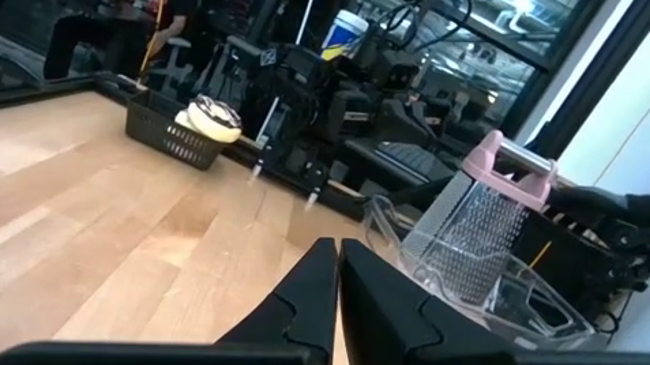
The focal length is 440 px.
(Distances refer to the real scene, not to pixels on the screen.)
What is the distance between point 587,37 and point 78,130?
3793 mm

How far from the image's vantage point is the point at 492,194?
0.63 meters

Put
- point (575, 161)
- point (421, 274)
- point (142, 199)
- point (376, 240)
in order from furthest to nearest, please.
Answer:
point (575, 161) → point (376, 240) → point (421, 274) → point (142, 199)

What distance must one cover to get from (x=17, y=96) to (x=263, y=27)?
80.4cm

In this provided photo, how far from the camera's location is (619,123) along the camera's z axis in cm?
325.9

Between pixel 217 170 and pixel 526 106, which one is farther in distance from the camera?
pixel 526 106

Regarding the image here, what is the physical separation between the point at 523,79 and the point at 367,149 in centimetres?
313.1

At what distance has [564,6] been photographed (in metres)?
3.54

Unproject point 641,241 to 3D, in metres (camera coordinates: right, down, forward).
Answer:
(0.536, 0.101, 0.785)

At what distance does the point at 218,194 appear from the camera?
60.4 cm

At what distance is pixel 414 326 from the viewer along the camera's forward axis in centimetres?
6.5

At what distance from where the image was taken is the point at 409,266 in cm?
66.1

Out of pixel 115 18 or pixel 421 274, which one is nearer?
pixel 421 274

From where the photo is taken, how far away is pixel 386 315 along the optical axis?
6.8cm

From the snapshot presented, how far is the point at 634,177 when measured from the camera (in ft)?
11.06

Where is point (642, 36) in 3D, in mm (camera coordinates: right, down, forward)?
(477, -221, 693)

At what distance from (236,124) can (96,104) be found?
23.7 centimetres

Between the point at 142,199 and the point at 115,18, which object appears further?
the point at 115,18

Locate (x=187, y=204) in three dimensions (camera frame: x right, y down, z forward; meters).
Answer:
(-0.169, 0.027, 0.528)

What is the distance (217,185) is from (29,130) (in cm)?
24.4

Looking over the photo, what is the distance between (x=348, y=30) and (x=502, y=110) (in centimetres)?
272.8

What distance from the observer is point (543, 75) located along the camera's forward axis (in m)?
3.64

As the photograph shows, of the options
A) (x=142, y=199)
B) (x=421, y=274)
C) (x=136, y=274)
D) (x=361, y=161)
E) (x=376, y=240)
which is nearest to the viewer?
(x=136, y=274)
